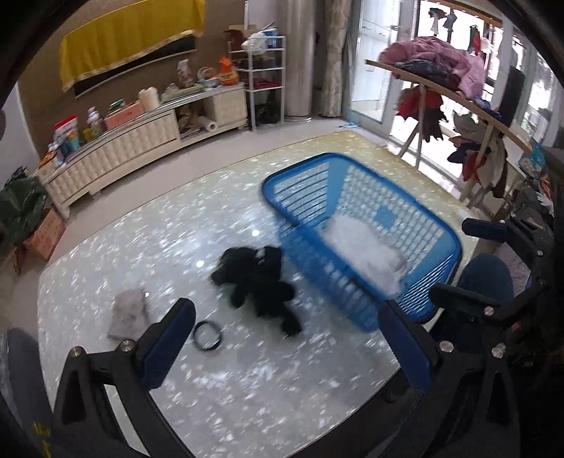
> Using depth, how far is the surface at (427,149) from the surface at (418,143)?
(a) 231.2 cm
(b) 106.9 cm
b
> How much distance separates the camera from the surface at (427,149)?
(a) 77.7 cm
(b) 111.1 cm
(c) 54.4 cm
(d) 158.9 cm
d
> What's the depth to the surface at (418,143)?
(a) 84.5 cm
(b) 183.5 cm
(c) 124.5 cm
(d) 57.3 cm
a
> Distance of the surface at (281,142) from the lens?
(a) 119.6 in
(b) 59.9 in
b
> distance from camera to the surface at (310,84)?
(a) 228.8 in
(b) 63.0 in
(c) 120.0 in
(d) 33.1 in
b
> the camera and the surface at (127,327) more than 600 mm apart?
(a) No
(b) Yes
a
